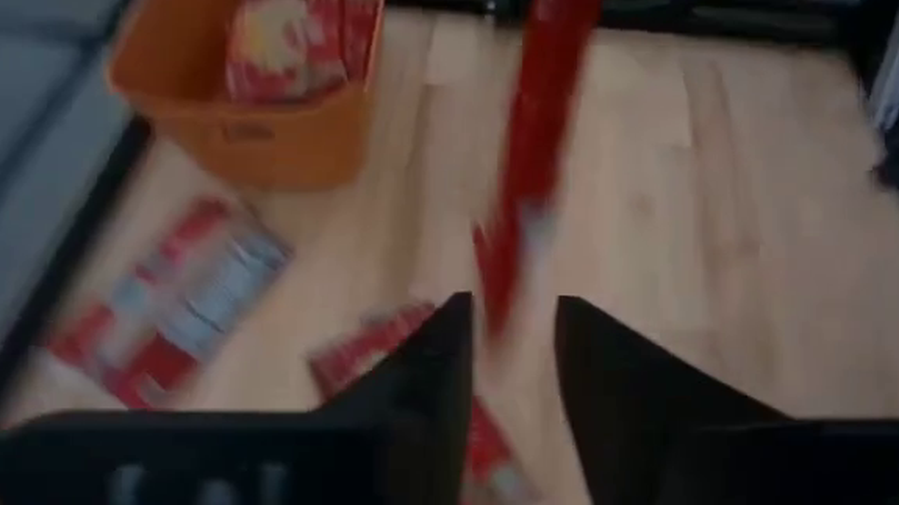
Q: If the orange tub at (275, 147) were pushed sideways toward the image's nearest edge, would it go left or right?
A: Left
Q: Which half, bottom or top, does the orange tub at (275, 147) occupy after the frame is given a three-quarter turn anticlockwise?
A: Top
